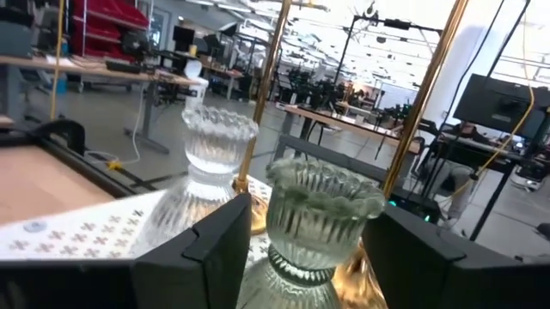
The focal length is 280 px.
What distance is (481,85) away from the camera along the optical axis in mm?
2033

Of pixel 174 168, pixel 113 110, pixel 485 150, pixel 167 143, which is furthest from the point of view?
pixel 113 110

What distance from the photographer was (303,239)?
9.2 cm

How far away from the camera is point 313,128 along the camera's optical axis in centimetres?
312.3

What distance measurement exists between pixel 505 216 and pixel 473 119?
2506mm

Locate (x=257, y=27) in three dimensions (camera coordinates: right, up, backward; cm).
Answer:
(-35.7, 245.0, -529.7)

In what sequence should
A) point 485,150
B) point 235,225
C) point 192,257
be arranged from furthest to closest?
point 485,150 > point 235,225 > point 192,257

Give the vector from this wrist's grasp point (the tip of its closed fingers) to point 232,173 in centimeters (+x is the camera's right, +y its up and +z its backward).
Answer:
(-3.4, 0.9, -4.0)

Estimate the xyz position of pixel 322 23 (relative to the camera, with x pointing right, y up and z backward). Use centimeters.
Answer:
(73.8, 210.2, -439.4)

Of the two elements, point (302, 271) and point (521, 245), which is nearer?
point (302, 271)

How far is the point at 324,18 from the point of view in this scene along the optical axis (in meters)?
4.352

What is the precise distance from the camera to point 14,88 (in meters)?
1.990

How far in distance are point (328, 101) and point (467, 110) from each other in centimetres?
118.2

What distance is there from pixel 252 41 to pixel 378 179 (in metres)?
4.130

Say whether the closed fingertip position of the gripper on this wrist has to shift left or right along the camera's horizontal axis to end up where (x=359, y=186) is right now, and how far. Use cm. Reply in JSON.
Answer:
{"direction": "right", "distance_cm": 2.1}

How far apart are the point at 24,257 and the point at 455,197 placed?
9.768 ft

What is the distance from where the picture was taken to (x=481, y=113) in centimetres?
206.8

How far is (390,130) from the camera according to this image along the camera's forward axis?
2506mm

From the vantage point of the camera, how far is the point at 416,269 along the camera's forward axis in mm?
69

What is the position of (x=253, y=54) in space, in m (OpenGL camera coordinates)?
(-0.435, 2.000, -5.465)

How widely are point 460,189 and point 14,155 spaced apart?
288.6 centimetres

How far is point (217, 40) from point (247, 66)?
0.735 metres

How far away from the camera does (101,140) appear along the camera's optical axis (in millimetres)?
2775

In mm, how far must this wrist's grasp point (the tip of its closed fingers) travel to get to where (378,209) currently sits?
30

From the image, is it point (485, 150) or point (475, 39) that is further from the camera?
point (475, 39)

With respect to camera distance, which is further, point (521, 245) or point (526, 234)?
point (526, 234)

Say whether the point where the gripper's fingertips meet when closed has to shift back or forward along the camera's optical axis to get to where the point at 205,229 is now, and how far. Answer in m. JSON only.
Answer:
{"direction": "back", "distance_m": 0.036}
